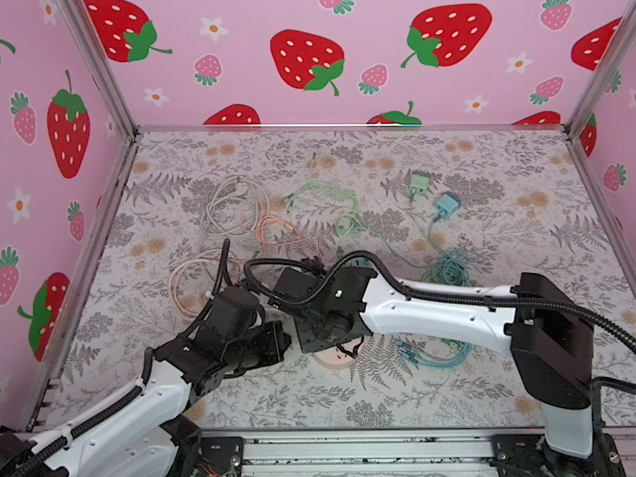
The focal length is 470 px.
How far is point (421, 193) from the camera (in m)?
1.107
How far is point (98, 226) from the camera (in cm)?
110.5
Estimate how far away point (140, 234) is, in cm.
104.1
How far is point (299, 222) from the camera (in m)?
1.060
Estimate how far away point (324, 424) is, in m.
0.799
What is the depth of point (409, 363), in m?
0.860
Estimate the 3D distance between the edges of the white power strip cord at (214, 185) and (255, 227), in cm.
14.6
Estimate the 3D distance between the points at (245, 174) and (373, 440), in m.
0.636
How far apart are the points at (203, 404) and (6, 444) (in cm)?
41.4
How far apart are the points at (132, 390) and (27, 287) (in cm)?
49.9
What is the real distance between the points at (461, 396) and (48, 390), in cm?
74.4
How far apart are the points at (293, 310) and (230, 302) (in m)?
0.091
